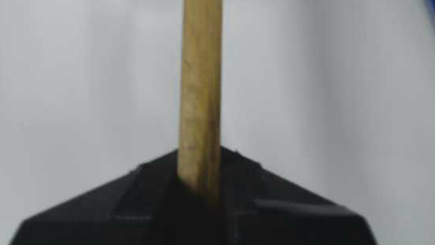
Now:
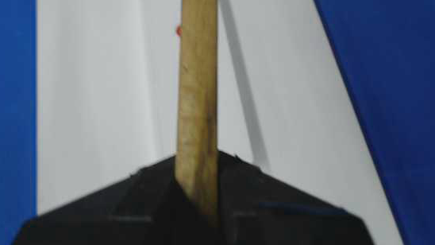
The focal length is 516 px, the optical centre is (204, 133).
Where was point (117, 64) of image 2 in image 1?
out of view
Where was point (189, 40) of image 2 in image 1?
moved
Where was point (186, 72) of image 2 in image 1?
moved
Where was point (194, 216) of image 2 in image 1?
moved
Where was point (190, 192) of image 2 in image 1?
moved
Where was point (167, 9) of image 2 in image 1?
out of view
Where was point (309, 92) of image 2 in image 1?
out of view
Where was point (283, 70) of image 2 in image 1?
out of view
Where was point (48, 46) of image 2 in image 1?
out of view
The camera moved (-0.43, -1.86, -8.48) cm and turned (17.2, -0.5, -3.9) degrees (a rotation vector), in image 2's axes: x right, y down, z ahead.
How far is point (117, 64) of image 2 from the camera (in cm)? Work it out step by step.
Match in image 1: out of view, so can't triangulate
Depth by eye ~ 37.8 cm
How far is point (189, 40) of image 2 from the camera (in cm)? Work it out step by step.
Match in image 1: it moved, so can't triangulate
Depth by eye ~ 12.7 cm
